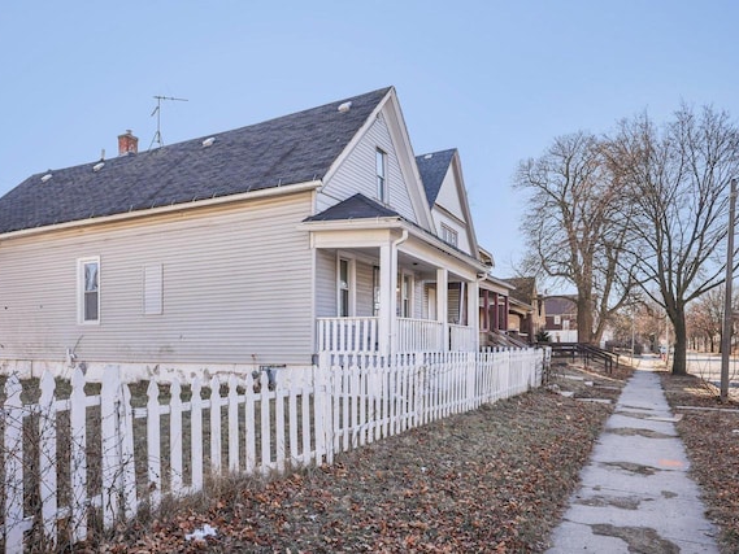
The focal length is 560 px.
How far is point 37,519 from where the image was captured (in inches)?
132

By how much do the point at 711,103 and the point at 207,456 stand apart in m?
27.7

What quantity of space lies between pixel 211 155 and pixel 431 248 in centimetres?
674

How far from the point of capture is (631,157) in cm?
2722

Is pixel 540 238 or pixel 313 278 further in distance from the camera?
pixel 540 238

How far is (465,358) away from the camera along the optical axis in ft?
35.4

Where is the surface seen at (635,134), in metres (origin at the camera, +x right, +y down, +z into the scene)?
(12.96, -6.96, 27.70)

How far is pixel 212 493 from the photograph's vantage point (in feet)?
14.6

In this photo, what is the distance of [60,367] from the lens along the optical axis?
1485 cm

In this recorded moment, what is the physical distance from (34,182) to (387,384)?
58.7ft

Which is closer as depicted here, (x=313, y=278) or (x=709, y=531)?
(x=709, y=531)

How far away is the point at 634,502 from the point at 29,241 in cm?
1622

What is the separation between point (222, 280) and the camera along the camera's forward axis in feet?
42.0

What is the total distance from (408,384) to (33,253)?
504 inches

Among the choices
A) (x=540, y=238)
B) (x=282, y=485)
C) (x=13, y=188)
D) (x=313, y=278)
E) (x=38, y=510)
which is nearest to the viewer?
(x=38, y=510)

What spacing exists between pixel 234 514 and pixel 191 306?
31.2ft

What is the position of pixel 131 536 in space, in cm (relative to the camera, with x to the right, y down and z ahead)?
(-159, 174, 371)

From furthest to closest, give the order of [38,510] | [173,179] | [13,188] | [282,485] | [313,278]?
1. [13,188]
2. [173,179]
3. [313,278]
4. [282,485]
5. [38,510]

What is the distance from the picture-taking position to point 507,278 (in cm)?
4286

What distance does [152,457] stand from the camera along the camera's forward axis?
3972 millimetres

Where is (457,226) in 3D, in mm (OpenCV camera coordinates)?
(3725, -2139, 23812)

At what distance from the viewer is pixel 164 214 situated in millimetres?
13535
